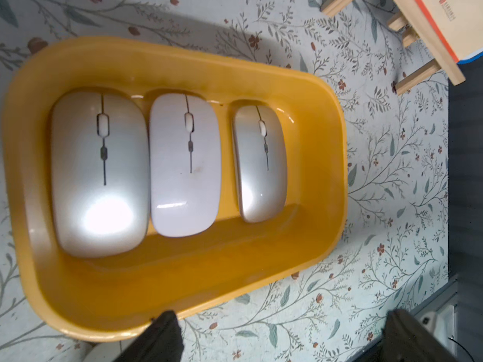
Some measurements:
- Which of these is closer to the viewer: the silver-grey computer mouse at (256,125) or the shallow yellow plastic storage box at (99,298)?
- It's the shallow yellow plastic storage box.
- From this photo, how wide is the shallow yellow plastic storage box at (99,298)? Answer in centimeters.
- 16.0 cm or so.
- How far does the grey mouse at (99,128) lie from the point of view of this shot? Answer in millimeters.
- Estimated at 170 mm.
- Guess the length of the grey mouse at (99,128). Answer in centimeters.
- That's around 10.5 cm.
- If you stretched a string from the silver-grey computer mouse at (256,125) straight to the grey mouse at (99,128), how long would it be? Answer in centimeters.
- Straight line: 12.3 cm.
